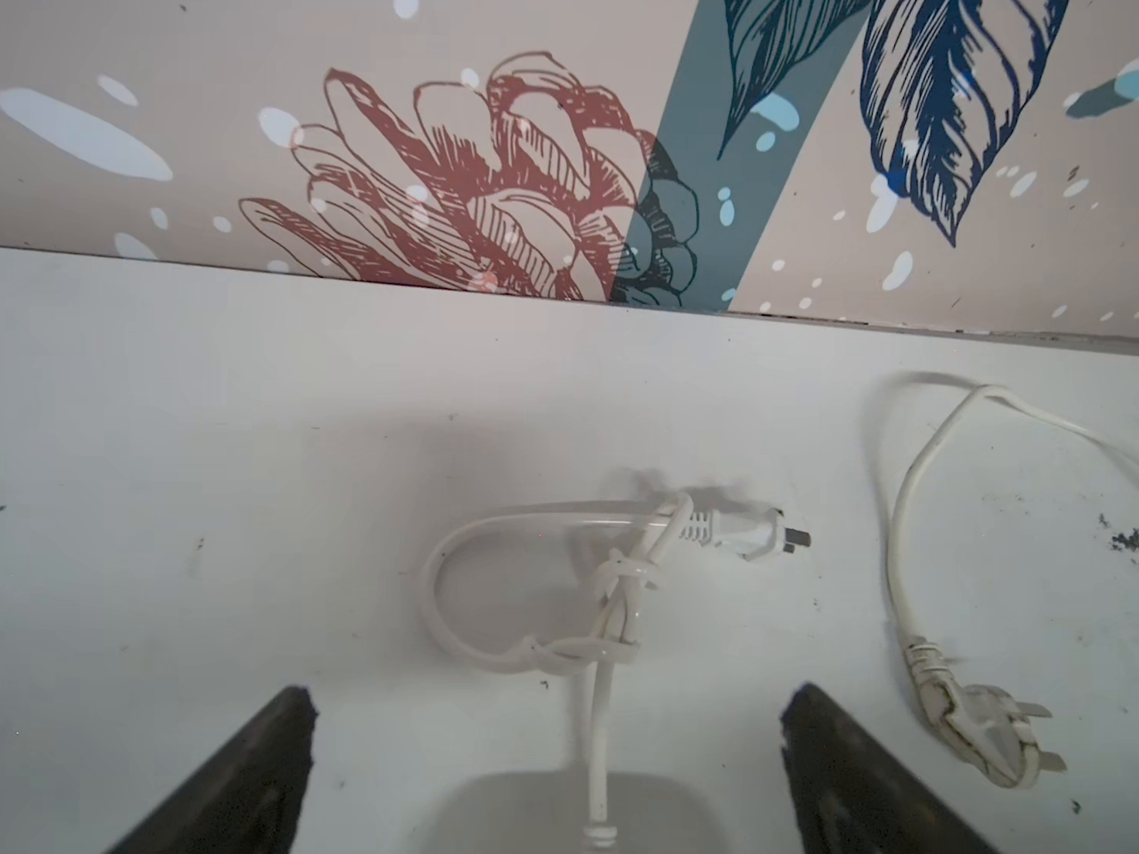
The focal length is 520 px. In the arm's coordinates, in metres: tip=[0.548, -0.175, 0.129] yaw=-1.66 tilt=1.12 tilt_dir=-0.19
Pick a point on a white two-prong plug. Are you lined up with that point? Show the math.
White two-prong plug: at (974, 715)
Where the gripper would land, going straight down: (480, 770)
Offset right in the image: about 0.190 m
Offset up in the image: about 0.016 m
Image right, in the arm's axes = (cos(yaw), sin(yaw)) = (cos(-1.66), sin(-1.66)) = (-0.089, -0.996)
Image up, in the arm's axes = (-sin(yaw), cos(yaw)) = (0.996, -0.089)
Move = offset right * image right + offset up * image up = 0.190 * (-0.089, -0.996) + 0.016 * (0.996, -0.089) = (-0.001, -0.191) m
Target = tip + move = (0.548, -0.175) + (-0.001, -0.191) = (0.547, -0.366) m
Length of the move = sqrt((-0.001)^2 + (-0.191)^2) = 0.191 m
Lined up (within 0.02 m)? 0.191 >= 0.02, so no
